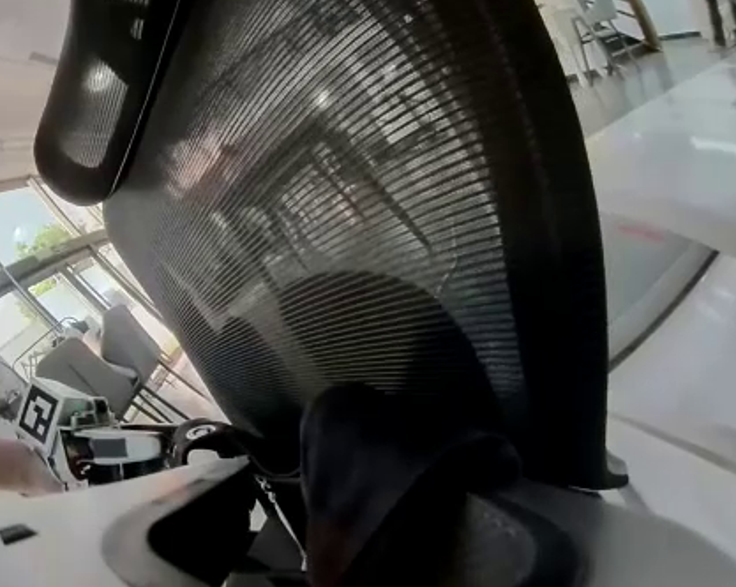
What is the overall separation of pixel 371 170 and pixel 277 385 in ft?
0.698

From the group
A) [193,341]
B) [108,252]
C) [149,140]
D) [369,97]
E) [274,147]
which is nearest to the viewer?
[369,97]

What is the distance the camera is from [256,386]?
10.55 inches

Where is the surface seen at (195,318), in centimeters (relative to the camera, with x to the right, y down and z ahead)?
(-20.3, 2.5, 27.4)

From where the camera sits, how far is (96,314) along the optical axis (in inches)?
104.56

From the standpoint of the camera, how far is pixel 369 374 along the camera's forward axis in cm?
18.5

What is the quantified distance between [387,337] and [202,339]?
24.9cm

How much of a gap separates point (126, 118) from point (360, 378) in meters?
0.336

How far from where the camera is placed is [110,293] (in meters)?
3.072

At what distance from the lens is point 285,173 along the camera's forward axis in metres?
0.153

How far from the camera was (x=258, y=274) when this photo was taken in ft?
0.648

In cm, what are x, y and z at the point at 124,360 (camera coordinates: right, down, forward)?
(-127.6, 31.9, 103.2)

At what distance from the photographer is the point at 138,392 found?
1.033 metres

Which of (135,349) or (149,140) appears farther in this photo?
(135,349)

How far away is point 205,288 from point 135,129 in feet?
0.617

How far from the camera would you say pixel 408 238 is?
138 mm

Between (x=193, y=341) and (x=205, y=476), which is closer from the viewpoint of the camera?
(x=205, y=476)
